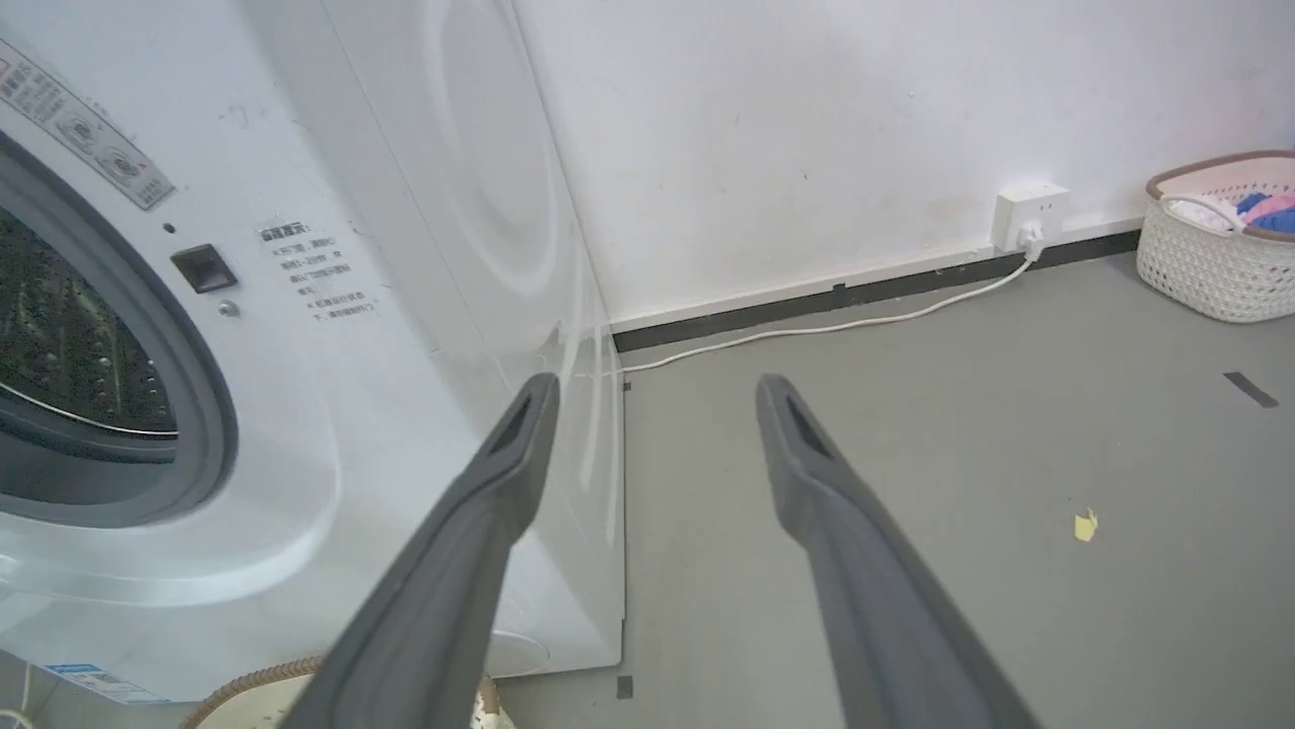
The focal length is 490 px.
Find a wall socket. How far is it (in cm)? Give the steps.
Position in the image: (1032, 206)
Opposite edges: (994, 217), (1064, 217)
Size in pixels = 1064 - 994 = 70 px
Actual size ≈ 10.9 cm
Depth = focal length · actual size / size in pixels = 490 · 10.9 / 70 = 76.3 cm
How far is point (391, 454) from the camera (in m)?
0.283
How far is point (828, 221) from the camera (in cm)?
76.6
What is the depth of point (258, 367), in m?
0.270
